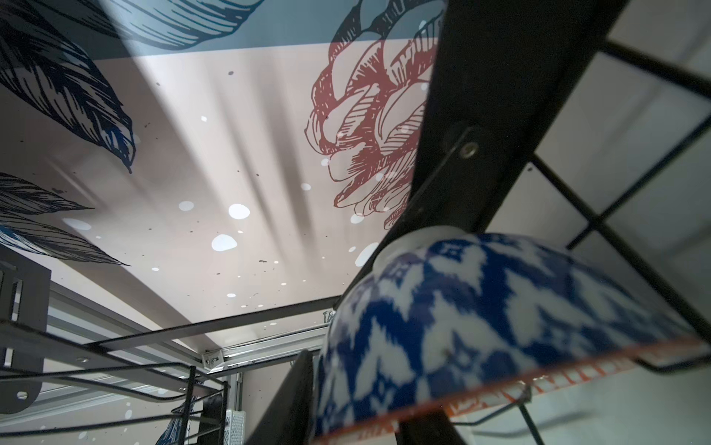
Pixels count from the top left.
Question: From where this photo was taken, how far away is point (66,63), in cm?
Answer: 16.2 centimeters

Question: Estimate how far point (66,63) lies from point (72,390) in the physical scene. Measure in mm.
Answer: 675 millimeters

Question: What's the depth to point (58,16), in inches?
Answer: 5.8 inches

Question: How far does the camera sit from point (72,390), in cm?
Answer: 51.1 centimeters

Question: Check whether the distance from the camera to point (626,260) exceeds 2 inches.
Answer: Yes

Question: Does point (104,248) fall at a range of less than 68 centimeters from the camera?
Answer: Yes

